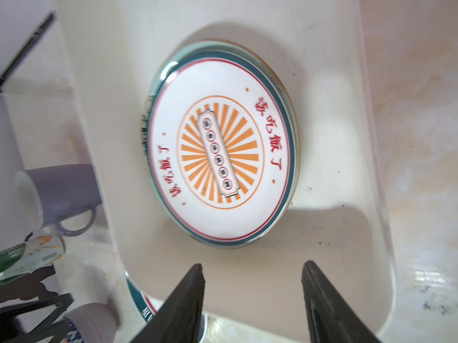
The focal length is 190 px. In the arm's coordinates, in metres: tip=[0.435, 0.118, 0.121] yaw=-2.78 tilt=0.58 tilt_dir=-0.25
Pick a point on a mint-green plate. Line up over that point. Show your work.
Mint-green plate: pixel (166, 66)
Where the gripper would land: (302, 204)
Offset right in the picture ≈ -0.141 m
Offset up in the picture ≈ 0.130 m
Picture right, in the arm's axes = (cos(yaw), sin(yaw)) = (cos(-2.78), sin(-2.78)) = (-0.935, -0.354)
Picture up, in the arm's axes = (-sin(yaw), cos(yaw)) = (0.354, -0.935)
Move = offset right * picture right + offset up * picture up = -0.141 * (-0.935, -0.354) + 0.130 * (0.354, -0.935) = (0.178, -0.072) m
Target = tip + move = (0.435, 0.118) + (0.178, -0.072) = (0.613, 0.046) m
Length of the move = sqrt(0.178^2 + (-0.072)^2) = 0.192 m
Lined up before moving (within 0.02 m)? 0.192 >= 0.02, so no
